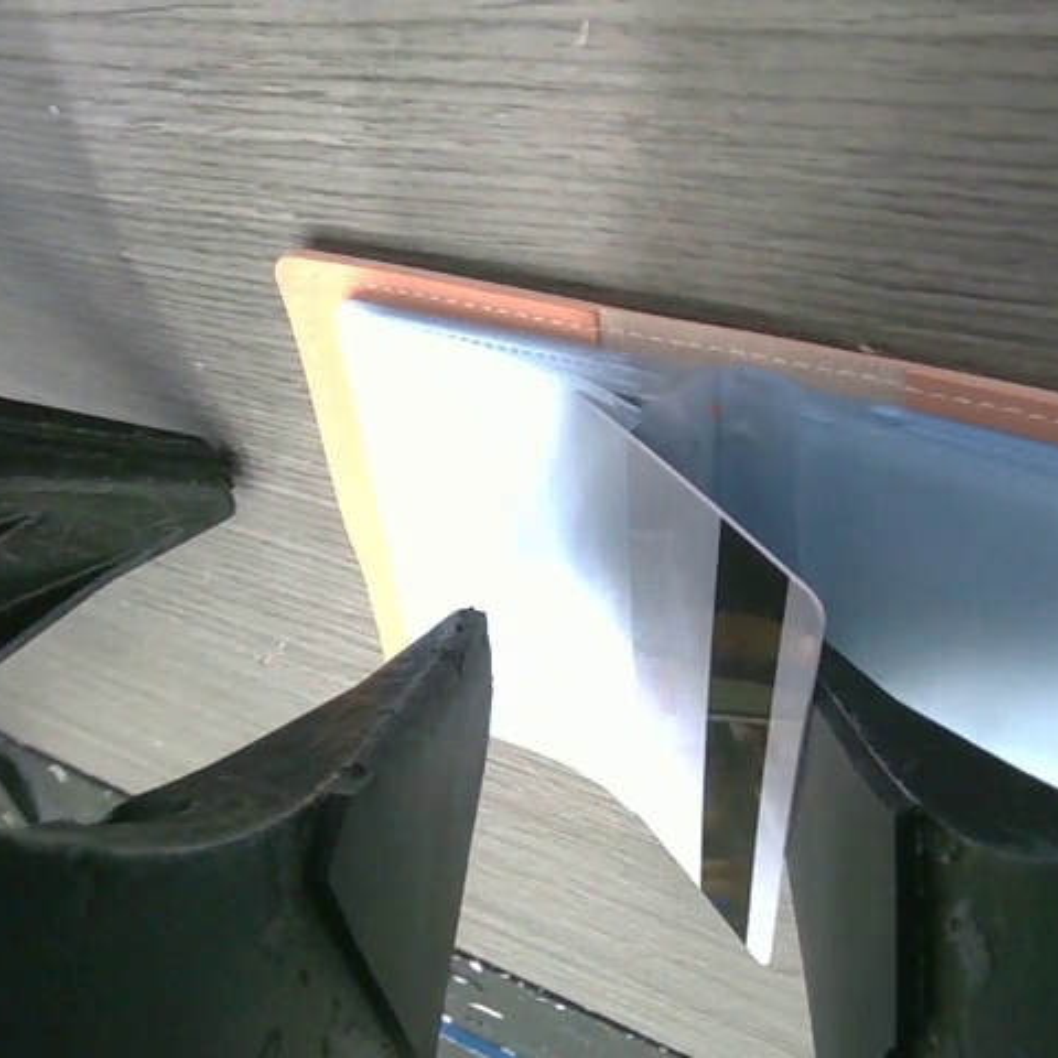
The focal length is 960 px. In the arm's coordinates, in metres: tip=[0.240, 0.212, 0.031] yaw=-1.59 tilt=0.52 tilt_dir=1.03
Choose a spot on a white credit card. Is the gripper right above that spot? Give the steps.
White credit card: at (651, 618)
Spot straight below the gripper: (637, 627)
Error right in the picture ≈ 0.003 m
Error up in the picture ≈ 0.003 m
Picture right, in the arm's axes = (cos(yaw), sin(yaw)) = (cos(-1.59), sin(-1.59)) = (-0.019, -1.000)
Picture up, in the arm's axes = (-sin(yaw), cos(yaw)) = (1.000, -0.019)
Move = error right · picture right + error up · picture up = 0.003 · (-0.019, -1.000) + 0.003 · (1.000, -0.019) = (0.003, -0.003) m
Target = tip + move = (0.240, 0.212) + (0.003, -0.003) = (0.243, 0.209) m
Length of the move = √(0.003² + (-0.003)²) = 0.004 m
Lined up (within 0.02 m)? 0.004 < 0.02, so yes
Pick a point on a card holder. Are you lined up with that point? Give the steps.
Card holder: at (1048, 583)
Spot straight below the gripper: (637, 627)
Error right in the picture ≈ 0.057 m
Error up in the picture ≈ 0.022 m
Picture right, in the arm's axes = (cos(yaw), sin(yaw)) = (cos(-1.59), sin(-1.59)) = (-0.019, -1.000)
Picture up, in the arm's axes = (-sin(yaw), cos(yaw)) = (1.000, -0.019)
Move = error right · picture right + error up · picture up = 0.057 · (-0.019, -1.000) + 0.022 · (1.000, -0.019) = (0.021, -0.057) m
Target = tip + move = (0.240, 0.212) + (0.021, -0.057) = (0.261, 0.155) m
Length of the move = √(0.021² + (-0.057)²) = 0.061 m
Lined up (within 0.02 m)? 0.061 ≥ 0.02, so no
